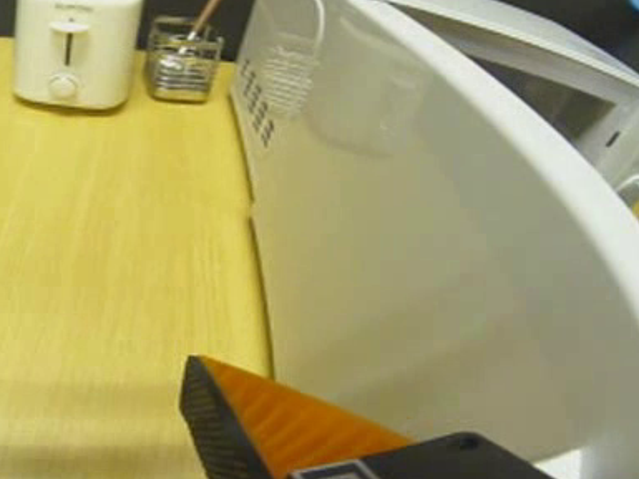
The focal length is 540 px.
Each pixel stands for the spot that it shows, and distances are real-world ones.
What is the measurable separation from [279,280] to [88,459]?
176 millimetres

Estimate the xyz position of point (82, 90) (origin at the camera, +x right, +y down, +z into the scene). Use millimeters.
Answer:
(-223, -166, 454)

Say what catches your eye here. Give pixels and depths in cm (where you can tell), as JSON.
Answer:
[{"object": "toaster", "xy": [80, 35], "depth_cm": 41.0}, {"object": "wire holder", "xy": [183, 62]}, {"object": "door", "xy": [458, 249], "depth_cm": 19.4}]

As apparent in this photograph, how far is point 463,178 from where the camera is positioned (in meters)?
0.19

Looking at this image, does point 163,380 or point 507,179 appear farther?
point 163,380

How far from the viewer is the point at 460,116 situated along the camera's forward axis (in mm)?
194

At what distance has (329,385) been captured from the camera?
0.26 m

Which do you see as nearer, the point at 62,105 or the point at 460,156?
the point at 460,156

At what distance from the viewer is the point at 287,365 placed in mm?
314

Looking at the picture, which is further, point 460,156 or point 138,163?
point 138,163

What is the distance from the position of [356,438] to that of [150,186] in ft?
1.23

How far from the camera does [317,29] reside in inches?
13.60

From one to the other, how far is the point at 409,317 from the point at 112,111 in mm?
427

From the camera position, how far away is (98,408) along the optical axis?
0.870ft

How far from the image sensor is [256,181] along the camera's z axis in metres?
0.45

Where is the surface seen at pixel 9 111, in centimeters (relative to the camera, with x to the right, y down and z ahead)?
(-29.9, -14.4, 43.9)

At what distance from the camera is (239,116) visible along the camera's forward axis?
54.0 cm

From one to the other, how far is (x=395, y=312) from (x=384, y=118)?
0.10 metres
